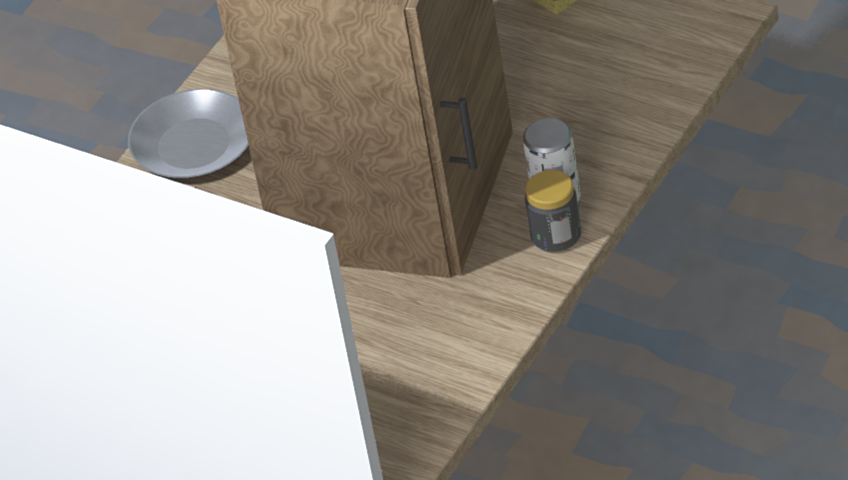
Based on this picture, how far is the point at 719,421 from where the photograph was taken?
6.035 m

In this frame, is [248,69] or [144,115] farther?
[144,115]

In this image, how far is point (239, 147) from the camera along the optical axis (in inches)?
210.50

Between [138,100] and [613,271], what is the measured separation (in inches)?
38.08

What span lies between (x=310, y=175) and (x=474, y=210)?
0.796 feet

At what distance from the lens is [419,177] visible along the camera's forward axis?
5.014 metres

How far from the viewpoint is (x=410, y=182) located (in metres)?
5.026

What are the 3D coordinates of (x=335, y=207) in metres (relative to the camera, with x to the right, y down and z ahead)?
(-0.117, -0.043, 5.099)

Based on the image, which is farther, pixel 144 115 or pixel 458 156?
pixel 144 115

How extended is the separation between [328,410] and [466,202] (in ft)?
1.843

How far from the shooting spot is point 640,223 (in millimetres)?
6366

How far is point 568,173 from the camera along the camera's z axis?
5.153 metres

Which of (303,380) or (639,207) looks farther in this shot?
(639,207)

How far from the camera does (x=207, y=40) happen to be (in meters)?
6.827

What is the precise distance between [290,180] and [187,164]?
311 millimetres

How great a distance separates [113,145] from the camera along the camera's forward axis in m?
6.665

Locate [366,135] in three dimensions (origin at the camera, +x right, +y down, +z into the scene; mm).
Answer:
(-74, -135, 4984)

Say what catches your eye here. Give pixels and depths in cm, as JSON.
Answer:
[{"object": "plate", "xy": [188, 133], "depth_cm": 540.0}]
